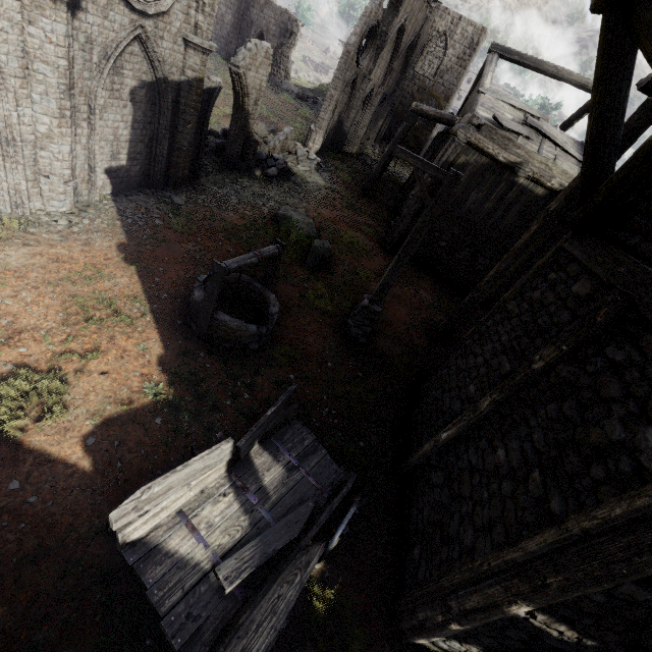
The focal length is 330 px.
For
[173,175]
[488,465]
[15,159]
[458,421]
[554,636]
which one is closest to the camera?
[554,636]

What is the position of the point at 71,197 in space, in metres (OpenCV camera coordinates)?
(-6.42, -3.26, 8.23)

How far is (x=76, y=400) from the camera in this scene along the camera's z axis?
5.30m

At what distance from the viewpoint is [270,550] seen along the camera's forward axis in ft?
13.2

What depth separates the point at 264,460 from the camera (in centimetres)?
511

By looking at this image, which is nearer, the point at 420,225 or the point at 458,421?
the point at 458,421

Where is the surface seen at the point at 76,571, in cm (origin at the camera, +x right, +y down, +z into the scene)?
(-303, 298, 397)

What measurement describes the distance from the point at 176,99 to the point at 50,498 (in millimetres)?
10456

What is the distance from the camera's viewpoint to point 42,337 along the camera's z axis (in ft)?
19.0

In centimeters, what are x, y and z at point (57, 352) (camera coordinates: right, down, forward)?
(-470, 47, 571)

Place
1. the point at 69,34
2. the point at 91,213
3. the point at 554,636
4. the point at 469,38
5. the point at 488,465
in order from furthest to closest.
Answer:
the point at 469,38 → the point at 91,213 → the point at 69,34 → the point at 488,465 → the point at 554,636

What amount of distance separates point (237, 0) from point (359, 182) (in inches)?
1130

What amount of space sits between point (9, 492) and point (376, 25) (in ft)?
79.1

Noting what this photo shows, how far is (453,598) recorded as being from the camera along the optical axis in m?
4.05

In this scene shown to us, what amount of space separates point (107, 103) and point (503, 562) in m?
11.9

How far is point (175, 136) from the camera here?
403 inches

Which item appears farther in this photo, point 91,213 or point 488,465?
point 91,213

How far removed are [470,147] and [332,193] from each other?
6.53 meters

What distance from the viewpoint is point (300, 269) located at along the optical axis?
10.7 m

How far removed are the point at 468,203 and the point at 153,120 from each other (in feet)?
37.0

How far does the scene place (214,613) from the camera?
3.52m

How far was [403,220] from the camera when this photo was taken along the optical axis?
535 inches
